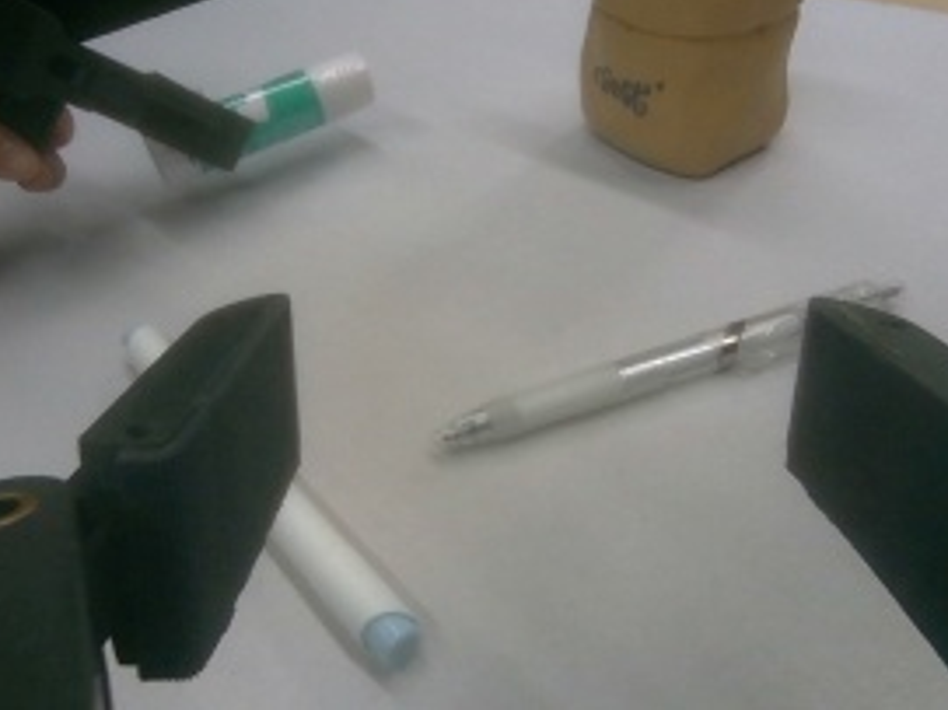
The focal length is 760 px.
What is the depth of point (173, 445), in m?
0.066
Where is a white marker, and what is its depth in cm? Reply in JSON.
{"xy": [355, 599], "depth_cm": 17.1}
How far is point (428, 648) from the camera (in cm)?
16.8
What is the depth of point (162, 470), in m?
0.065
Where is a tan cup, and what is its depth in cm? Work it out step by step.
Location: (683, 96)
Edges: (589, 30), (786, 60)
Apparent size = √((786 - 589)² + (60 - 30)²) = 199 px
Actual size ≈ 7.4 cm
Depth = focal length × actual size / apparent size = 760 × 7.4 / 199 = 28.3 cm
